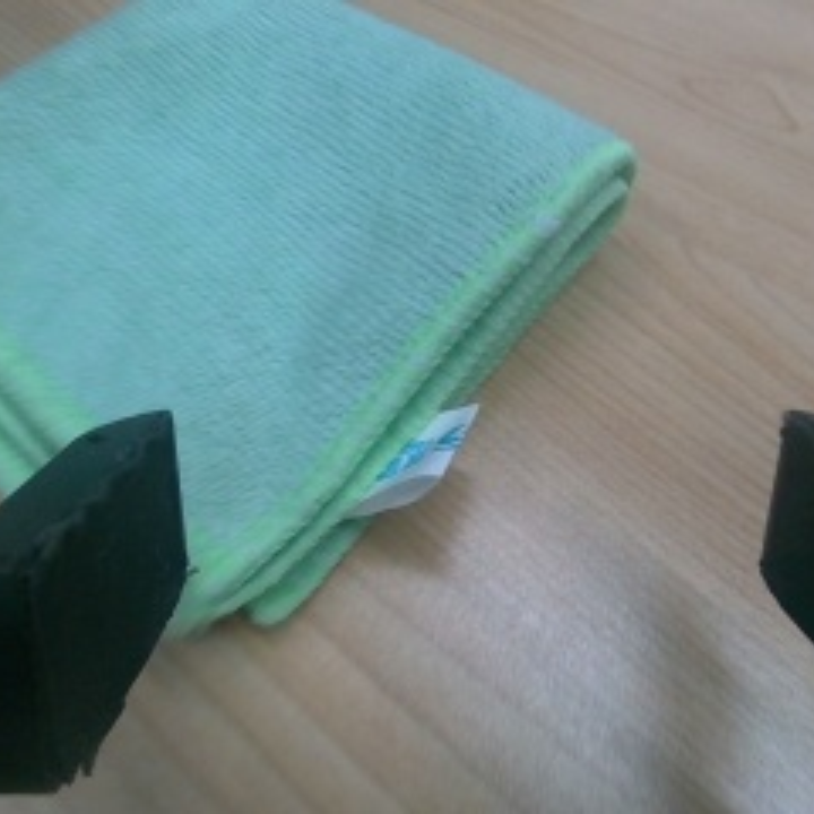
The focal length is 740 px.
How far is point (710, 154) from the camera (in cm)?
17.7
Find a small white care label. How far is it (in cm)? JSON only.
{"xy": [418, 466], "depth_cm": 11.9}
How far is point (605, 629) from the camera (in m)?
0.122
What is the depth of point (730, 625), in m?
0.121
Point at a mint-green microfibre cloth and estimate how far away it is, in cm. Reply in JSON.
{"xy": [242, 225], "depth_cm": 15.0}
